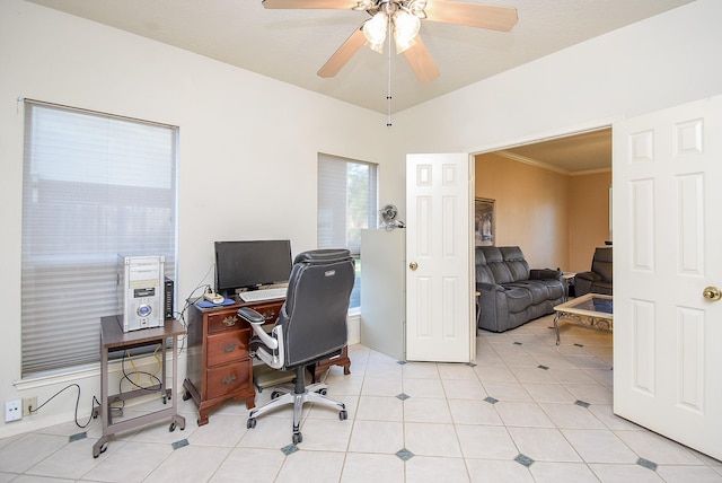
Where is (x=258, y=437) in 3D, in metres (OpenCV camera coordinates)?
(-0.65, 1.25, 2.03)

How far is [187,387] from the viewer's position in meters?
2.46

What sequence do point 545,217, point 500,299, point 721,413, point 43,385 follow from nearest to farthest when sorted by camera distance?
point 721,413 < point 43,385 < point 500,299 < point 545,217

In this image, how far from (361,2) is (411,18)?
25 centimetres

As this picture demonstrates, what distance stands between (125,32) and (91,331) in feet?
7.27

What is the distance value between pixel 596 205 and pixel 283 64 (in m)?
7.35

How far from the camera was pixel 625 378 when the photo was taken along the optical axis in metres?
2.19

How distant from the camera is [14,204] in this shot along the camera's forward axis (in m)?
2.01

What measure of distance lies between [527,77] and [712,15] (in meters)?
1.11

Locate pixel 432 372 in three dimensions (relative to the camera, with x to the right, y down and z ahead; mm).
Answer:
(675, 1238, 2986)

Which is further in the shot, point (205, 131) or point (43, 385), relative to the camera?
point (205, 131)

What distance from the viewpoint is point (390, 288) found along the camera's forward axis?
10.9 feet

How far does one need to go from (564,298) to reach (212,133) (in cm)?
569

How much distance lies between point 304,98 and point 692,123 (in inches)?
119

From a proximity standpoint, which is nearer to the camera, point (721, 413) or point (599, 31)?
point (721, 413)

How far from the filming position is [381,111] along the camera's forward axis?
3930 mm

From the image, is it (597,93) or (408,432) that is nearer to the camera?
(408,432)

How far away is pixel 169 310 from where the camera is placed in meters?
2.24

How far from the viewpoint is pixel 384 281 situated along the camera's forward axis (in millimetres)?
3387

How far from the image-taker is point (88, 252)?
7.44 ft

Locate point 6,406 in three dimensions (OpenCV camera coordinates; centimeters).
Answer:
(-222, 104, 199)

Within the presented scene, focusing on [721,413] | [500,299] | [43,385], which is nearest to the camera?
[721,413]

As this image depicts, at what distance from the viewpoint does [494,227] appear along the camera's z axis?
5.57 m
